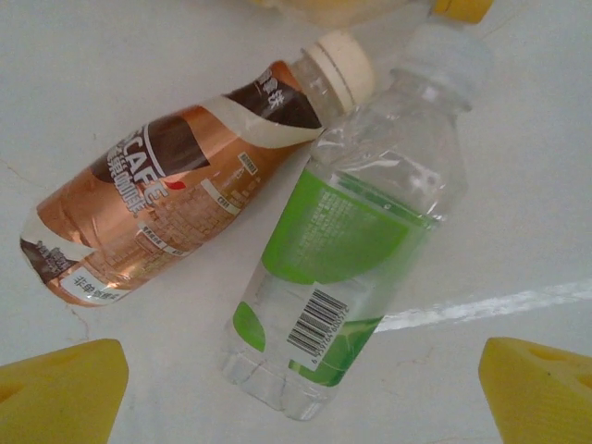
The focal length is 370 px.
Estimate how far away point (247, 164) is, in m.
0.146
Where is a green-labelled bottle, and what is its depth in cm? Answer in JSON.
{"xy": [356, 231], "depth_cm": 12.7}
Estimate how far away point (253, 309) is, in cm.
14.4
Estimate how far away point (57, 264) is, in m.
0.148
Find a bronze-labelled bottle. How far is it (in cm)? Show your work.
Pixel: (166, 199)
Edges: (39, 276), (365, 54)
Span in pixels = sqrt((365 - 39)**2 + (276 - 54)**2) = 394 px
Actual span ~ 16.1 cm
Depth = focal length * actual span / span in pixels = 370 * 16.1 / 394 = 15.1 cm
